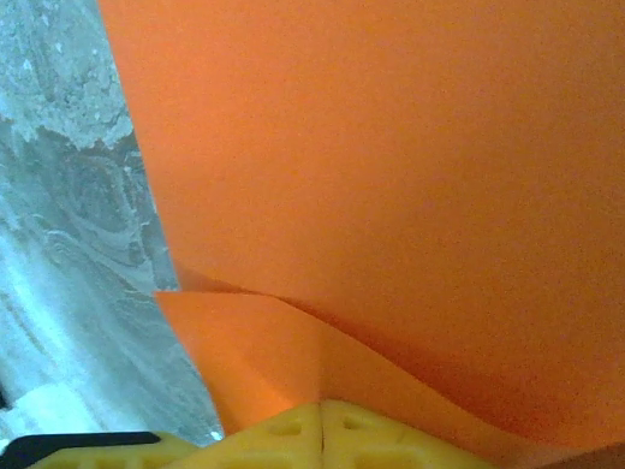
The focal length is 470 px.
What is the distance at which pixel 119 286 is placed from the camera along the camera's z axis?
142 mm

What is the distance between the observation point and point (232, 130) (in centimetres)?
8.2

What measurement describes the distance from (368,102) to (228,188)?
36 millimetres

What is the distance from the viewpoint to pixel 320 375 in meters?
0.089

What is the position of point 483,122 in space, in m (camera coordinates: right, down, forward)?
(0.019, -0.013, 0.053)

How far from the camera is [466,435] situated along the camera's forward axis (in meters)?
0.070

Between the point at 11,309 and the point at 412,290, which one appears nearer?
the point at 412,290

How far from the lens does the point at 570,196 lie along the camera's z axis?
5.0 cm

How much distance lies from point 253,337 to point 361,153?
2.04 inches

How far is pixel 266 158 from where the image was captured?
3.11 inches

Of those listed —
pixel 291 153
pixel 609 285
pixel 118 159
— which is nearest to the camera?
pixel 609 285

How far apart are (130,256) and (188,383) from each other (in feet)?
0.130

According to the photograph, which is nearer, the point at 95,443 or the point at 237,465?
the point at 237,465

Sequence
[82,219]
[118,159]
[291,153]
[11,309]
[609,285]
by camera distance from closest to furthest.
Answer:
[609,285] → [291,153] → [118,159] → [82,219] → [11,309]

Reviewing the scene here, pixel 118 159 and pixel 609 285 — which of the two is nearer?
pixel 609 285

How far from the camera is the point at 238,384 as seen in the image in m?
0.112

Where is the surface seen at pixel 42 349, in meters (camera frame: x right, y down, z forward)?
(-0.143, 0.061, 0.247)

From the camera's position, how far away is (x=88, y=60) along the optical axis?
0.352 ft

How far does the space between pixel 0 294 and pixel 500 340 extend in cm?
28.8

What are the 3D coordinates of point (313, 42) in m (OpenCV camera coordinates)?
(0.000, -0.026, 0.064)

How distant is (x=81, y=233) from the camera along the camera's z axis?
0.148m

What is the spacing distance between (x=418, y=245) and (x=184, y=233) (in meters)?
0.059

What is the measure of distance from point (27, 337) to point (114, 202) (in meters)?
0.186
